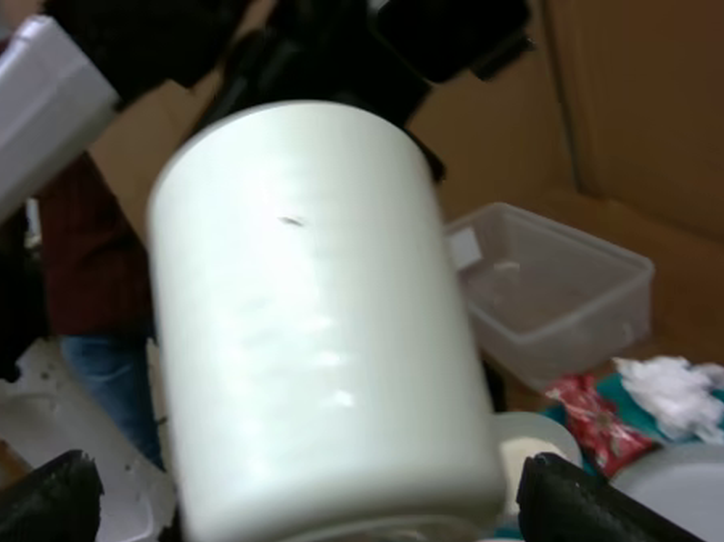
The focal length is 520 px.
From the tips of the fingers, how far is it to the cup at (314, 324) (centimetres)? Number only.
3.1
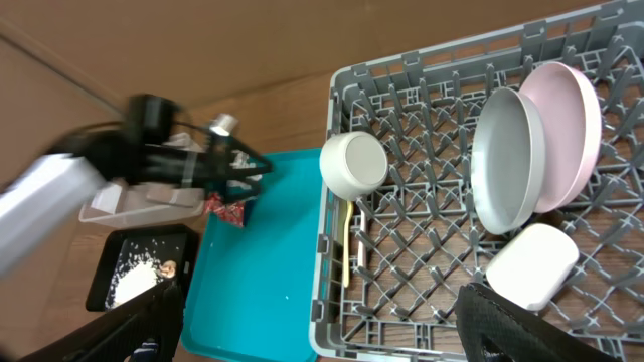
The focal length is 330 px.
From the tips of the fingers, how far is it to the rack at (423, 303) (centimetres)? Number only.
44.5
